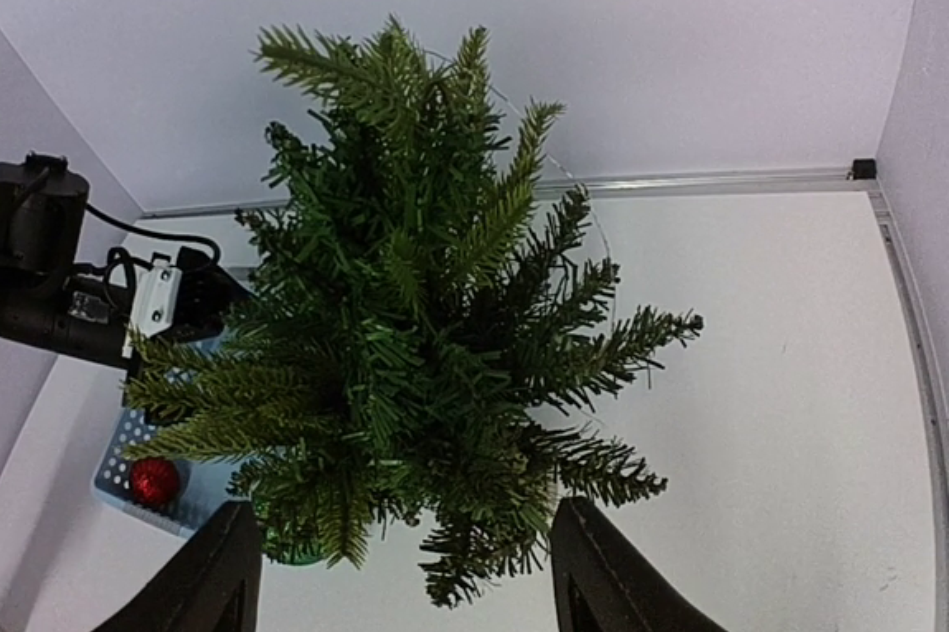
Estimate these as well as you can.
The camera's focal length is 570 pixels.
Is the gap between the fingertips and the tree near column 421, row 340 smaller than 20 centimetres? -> yep
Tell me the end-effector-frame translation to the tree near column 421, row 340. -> right: 0.7 centimetres; down: 4.1 centimetres; forward: 11.4 centimetres
